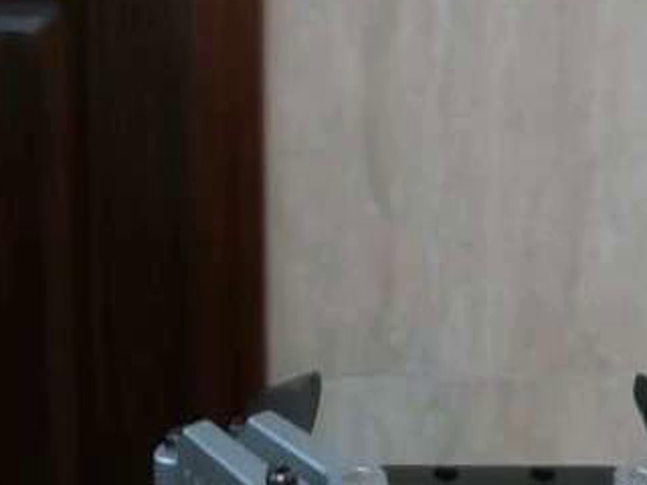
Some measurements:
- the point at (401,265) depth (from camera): 0.542 m.
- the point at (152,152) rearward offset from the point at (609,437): 0.115 m.
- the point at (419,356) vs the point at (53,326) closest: The point at (419,356).
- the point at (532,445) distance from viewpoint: 0.548 m.
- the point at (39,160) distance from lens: 0.668 m.
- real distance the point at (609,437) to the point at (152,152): 0.458 m.
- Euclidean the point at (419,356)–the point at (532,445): 0.113 m.
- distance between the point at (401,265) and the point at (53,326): 0.349 m.
